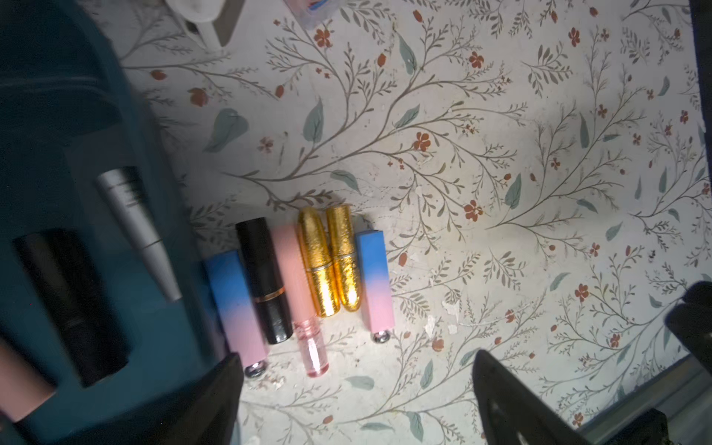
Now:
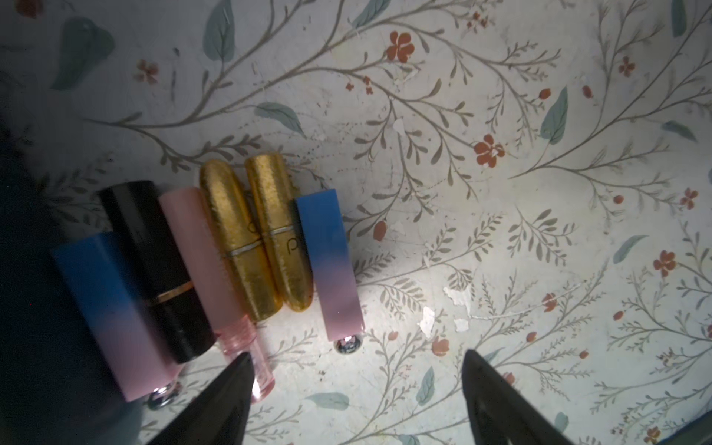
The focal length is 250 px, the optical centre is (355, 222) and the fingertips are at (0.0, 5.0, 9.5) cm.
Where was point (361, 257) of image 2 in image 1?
[389, 277]
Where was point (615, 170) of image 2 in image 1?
[550, 228]
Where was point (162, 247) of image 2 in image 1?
[270, 263]
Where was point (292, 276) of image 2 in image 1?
[350, 287]
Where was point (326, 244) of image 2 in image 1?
[374, 267]
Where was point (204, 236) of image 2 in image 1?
[297, 256]
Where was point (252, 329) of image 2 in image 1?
[318, 324]
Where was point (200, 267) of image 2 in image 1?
[292, 278]
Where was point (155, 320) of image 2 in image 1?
[260, 313]
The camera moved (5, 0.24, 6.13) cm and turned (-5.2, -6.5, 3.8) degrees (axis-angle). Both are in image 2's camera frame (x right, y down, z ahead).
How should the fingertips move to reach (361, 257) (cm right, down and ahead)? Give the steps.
Same point in image 1: (389, 277)
Lens distortion: small
Without the rotation = (389, 277) rotated by (5.2, 6.5, -3.8) degrees = (421, 251)
Parallax in x = 421 - 361 = 60 px
Pixels from centre = 421 - 355 = 66 px
Depth = (focal length × move right - pixels from centre × move ahead) / parallax = (250 × 5 - 66 × 6.13) / 60 = (1250 - 404.58) / 60 = 845.42 / 60 = 14.1 cm
Right of the camera = (x - centre x) × depth / focal length = (361 - 355) × 14.1 / 250 = 0.3 cm
Down from the camera = (y - centre y) × depth / focal length = (257 - 222) × 14.1 / 250 = 2.0 cm
Offset = (right, down, depth) - fingertips = (0.3, 2.0, 14.1) - (0.0, 5.0, 9.5) = (0.3, -3.0, 4.6) cm
If I closed now, would that point be between the fingertips? no
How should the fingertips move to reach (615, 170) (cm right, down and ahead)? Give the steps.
Same point in image 1: (550, 228)
Lens distortion: small, but non-square pixels can throw off triangulation
Estimated depth ≈ 16.6 cm
Right of the camera ≈ 17.3 cm
Down from the camera ≈ -3.2 cm
Offset = (right, down, depth) - fingertips = (17.3, -3.2, 16.6) - (0.0, 5.0, 9.5) = (17.3, -8.2, 7.1) cm
If I closed now, would that point be between the fingertips? no
